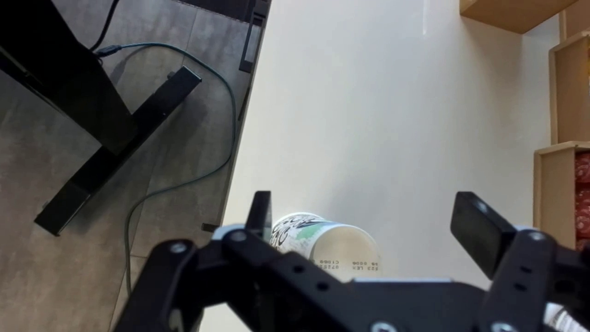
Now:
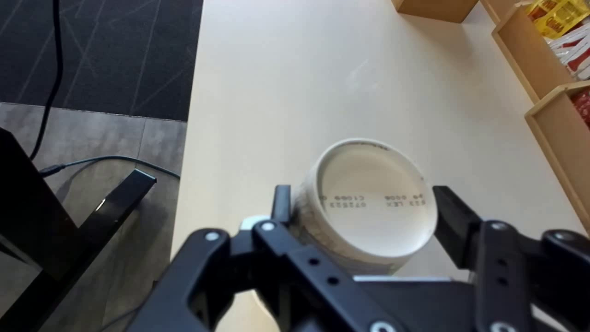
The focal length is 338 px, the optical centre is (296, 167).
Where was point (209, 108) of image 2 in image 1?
[261, 114]
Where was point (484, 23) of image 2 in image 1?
[546, 37]
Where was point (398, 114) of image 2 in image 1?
[417, 136]
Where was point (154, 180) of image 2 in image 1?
[199, 80]
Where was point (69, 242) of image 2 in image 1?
[126, 129]
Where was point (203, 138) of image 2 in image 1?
[252, 142]
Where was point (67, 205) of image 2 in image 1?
[121, 86]
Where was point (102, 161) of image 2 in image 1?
[154, 47]
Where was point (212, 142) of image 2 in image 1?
[258, 147]
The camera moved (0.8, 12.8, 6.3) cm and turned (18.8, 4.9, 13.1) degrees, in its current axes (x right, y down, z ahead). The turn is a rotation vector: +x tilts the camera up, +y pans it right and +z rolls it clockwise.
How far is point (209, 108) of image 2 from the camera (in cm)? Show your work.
Same point in image 1: (261, 114)
Lens distortion: small
Corrected for the turn = (261, 114) rotated by (-18.8, -4.9, -13.1) degrees = (233, 238)
Shift in y = 238 - 108 = 130 px
Pixels from centre = 238 - 167 = 71 px
Depth = (focal length · move down - pixels from centre · move ahead) / shift = (338 · 12.8 - 71 · 6.3) / 130 = (4326.4 - 447.3) / 130 = 3879.1 / 130 = 29.8 cm
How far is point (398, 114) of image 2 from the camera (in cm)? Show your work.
Same point in image 1: (417, 136)
Lens distortion: small
Corrected for the turn = (417, 136) rotated by (-18.8, -4.9, -13.1) degrees = (389, 223)
Shift in y = 223 - 114 = 109 px
Pixels from centre = 223 - 167 = 56 px
Depth = (focal length · move down - pixels from centre · move ahead) / shift = (338 · 12.8 - 56 · 6.3) / 109 = (4326.4 - 352.8) / 109 = 3973.6 / 109 = 36.5 cm
